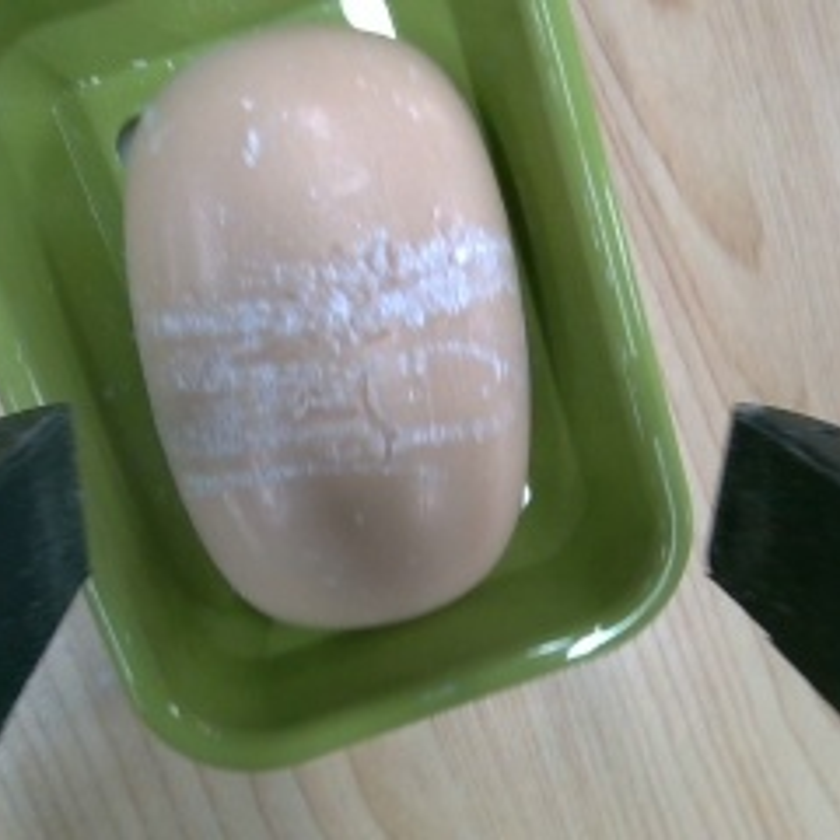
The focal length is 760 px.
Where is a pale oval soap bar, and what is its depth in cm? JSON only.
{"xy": [327, 316], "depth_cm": 10.4}
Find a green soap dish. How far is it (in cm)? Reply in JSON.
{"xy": [621, 435], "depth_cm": 12.0}
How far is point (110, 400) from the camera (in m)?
0.120
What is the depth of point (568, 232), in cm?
11.3
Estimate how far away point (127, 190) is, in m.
0.110
